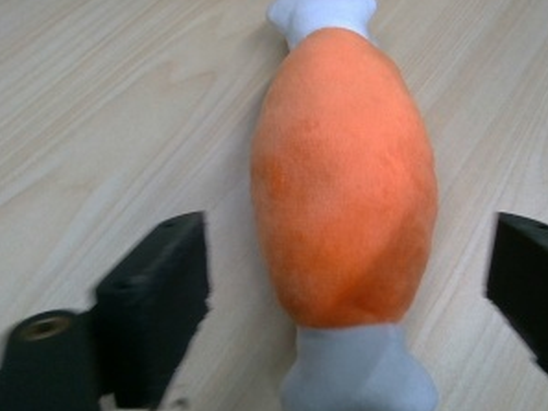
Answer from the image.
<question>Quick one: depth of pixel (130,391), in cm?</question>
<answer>6.9 cm.</answer>
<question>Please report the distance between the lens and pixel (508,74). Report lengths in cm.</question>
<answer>21.2 cm.</answer>
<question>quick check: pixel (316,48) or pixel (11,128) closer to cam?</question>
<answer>Pixel (316,48).</answer>
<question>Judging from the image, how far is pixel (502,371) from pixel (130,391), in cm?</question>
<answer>15.7 cm.</answer>
